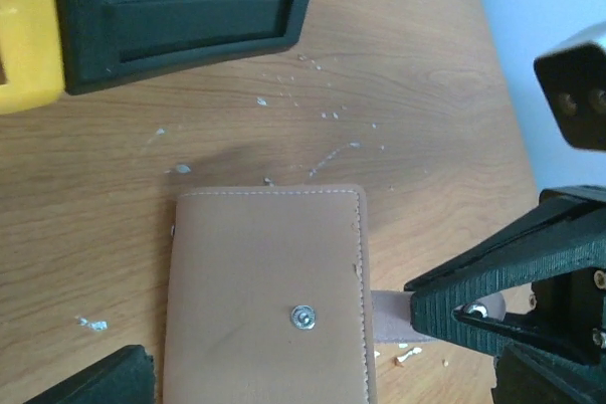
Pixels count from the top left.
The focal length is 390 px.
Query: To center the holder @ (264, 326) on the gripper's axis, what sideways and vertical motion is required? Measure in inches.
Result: Left: 0.8 inches, then down: 0.9 inches.
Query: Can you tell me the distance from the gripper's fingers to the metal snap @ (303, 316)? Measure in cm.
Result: 5.1 centimetres.
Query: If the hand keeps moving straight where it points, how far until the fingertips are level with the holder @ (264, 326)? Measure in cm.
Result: 4.4 centimetres.
